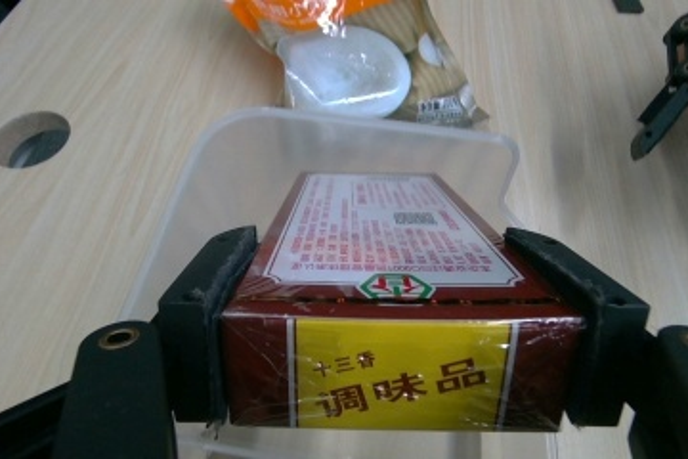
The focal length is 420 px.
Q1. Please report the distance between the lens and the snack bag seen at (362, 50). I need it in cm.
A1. Roughly 28.0 cm.

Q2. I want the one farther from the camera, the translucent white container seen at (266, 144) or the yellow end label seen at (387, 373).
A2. Farther: the translucent white container

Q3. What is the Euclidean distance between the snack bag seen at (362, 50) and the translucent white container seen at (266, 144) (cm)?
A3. They're about 13.9 cm apart.

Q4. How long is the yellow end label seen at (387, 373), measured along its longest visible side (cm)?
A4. 3.4 cm or so.

